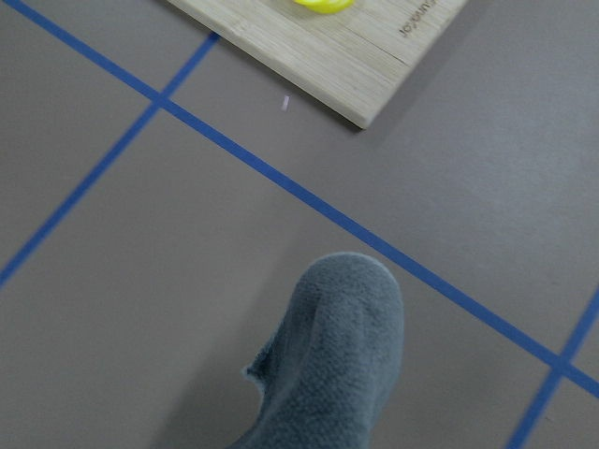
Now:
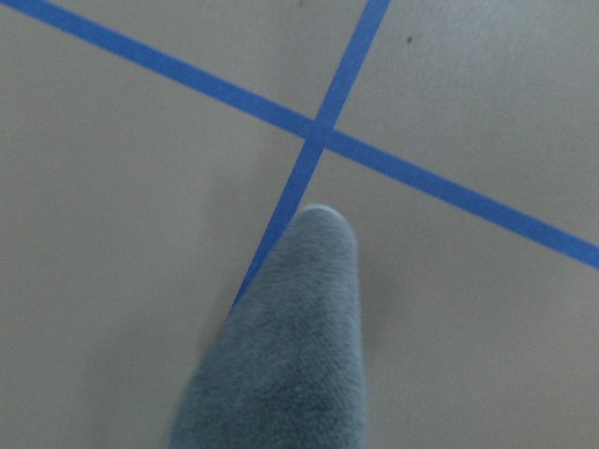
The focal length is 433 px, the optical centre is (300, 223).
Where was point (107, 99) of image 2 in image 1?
[422, 312]
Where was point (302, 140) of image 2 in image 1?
[548, 367]
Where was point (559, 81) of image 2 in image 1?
out of view
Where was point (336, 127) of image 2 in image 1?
[572, 362]
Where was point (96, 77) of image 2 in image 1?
[418, 297]
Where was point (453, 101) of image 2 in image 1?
out of view
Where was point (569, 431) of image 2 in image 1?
out of view
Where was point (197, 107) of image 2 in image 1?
[482, 330]
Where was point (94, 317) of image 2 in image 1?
out of view
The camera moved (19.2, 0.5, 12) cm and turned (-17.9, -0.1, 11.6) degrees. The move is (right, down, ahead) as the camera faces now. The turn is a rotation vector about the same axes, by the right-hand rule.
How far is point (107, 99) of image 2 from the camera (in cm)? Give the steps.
In image 1: (422, 312)
Lens distortion: small
With the camera's turn undone = (422, 312) rotated by (17.9, 0.1, -11.6) degrees = (424, 150)
Parallax in x = 424 - 107 = 317 px
Pixels from centre = 424 - 300 = 124 px
Depth = (focal length * move right - pixels from centre * move ahead) / parallax = (433 * 19.2 - 124 * 12) / 317 = (8313.6 - 1488) / 317 = 6825.6 / 317 = 21.5 cm
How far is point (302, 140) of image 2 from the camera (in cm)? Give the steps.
In image 1: (548, 367)
Lens distortion: small
With the camera's turn undone = (548, 367) rotated by (17.9, 0.1, -11.6) degrees = (550, 177)
Parallax in x = 550 - 302 = 248 px
Pixels from centre = 550 - 300 = 250 px
Depth = (focal length * move right - pixels from centre * move ahead) / parallax = (433 * 19.2 - 250 * 12) / 248 = (8313.6 - 3000) / 248 = 5313.6 / 248 = 21.4 cm
